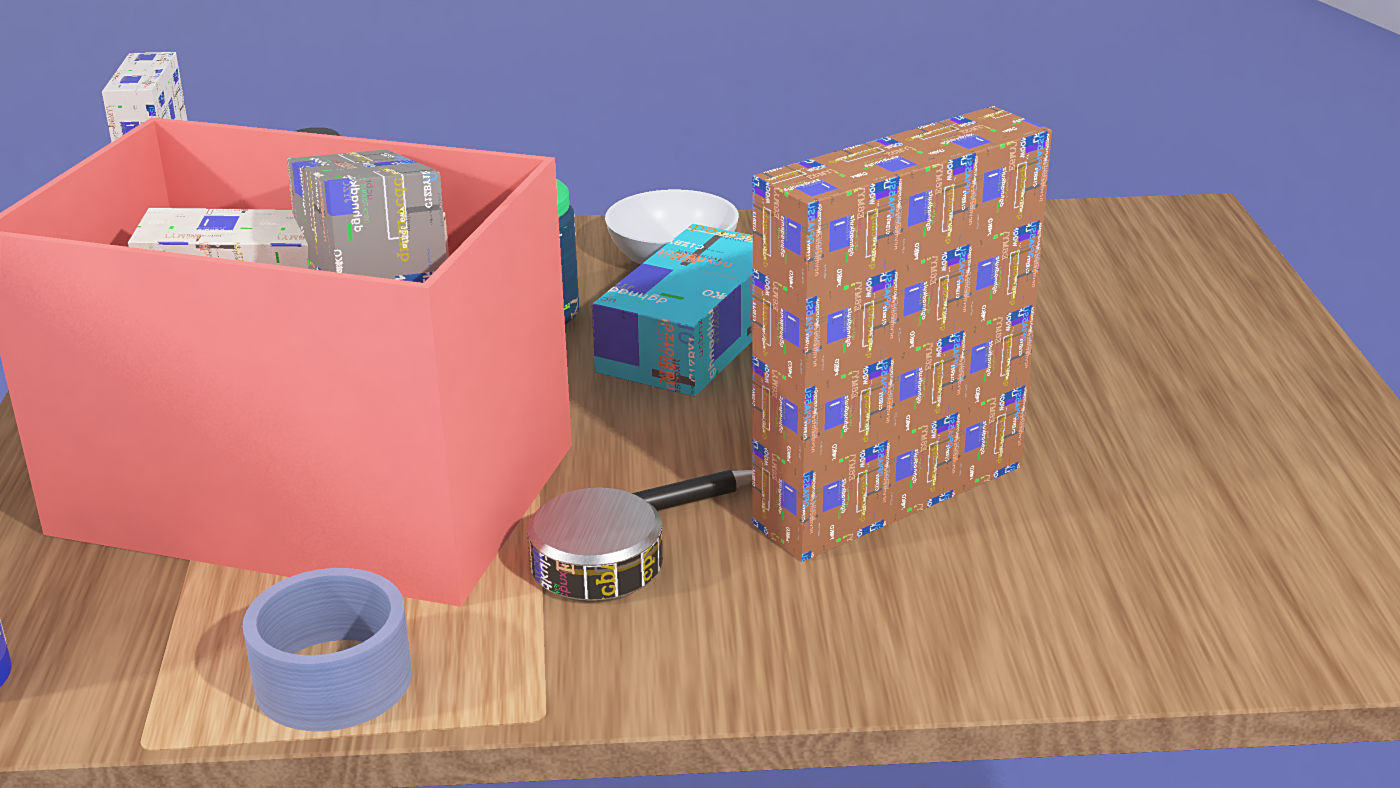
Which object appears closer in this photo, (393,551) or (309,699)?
(309,699)

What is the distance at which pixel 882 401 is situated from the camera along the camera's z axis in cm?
110.4

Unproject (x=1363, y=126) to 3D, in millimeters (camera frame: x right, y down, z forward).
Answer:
(1594, -643, 4192)

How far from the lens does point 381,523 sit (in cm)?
106.9

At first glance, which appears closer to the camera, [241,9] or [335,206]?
[335,206]

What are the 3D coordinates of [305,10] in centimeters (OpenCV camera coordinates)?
(-115.7, -112.5, 511.8)

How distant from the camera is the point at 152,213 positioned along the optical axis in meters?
1.14

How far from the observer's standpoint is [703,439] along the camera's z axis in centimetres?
125.6

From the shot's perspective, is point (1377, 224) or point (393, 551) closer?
point (393, 551)

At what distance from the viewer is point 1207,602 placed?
1.08m

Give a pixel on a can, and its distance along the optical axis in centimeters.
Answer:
(595, 544), 107.9 centimeters

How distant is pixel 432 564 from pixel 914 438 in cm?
32.0

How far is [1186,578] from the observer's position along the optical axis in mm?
1101

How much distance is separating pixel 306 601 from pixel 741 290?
455 mm

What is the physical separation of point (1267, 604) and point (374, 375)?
56.1 cm

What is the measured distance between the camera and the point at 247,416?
105.8 cm

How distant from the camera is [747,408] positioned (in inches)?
50.95

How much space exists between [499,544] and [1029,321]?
0.38 meters
